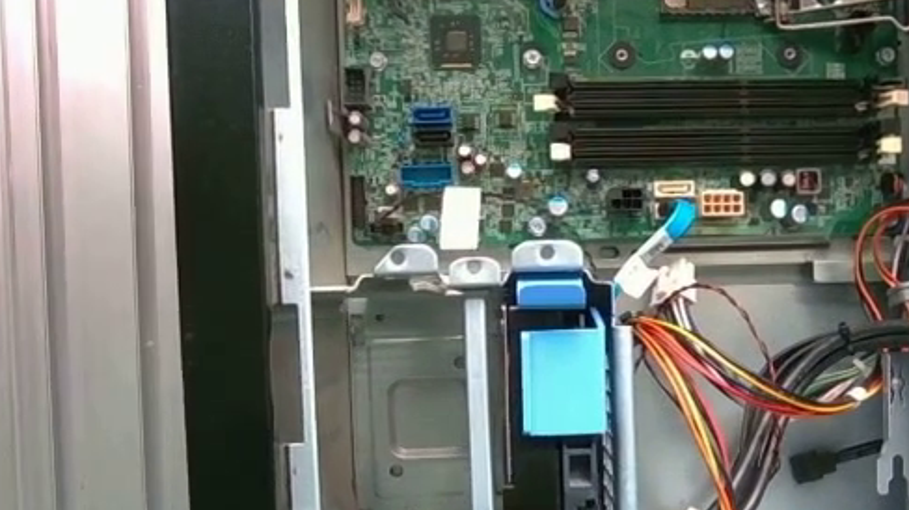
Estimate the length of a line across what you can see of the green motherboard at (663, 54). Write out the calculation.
Actual size ≈ 24.1 cm
Edge pixels: (345, 54), (896, 54)
Apparent size = 896 − 345 = 551 px
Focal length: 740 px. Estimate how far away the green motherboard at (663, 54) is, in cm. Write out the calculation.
Distance = focal length × actual size ÷ apparent size = 740 × 24.1 ÷ 551 = 32.4 cm
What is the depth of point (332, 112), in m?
0.300
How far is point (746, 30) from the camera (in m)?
0.323
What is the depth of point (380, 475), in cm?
33.3
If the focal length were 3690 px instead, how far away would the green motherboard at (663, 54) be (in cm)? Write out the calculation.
Distance = focal length × actual size ÷ apparent size = 3690 × 24.1 ÷ 551 = 161.4 cm
